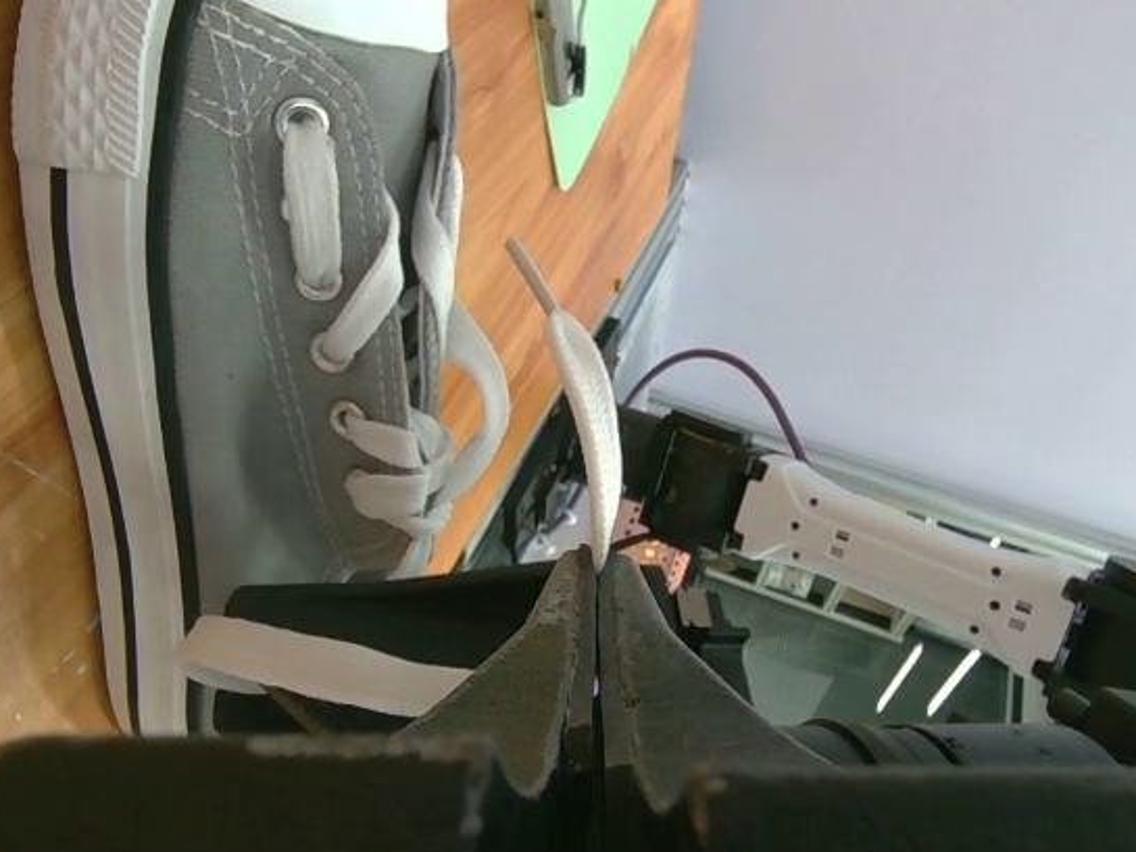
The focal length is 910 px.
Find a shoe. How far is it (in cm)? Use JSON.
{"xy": [236, 73], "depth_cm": 15.0}
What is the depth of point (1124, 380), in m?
0.81
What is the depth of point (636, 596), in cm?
11.8
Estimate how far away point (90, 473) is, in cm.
19.0
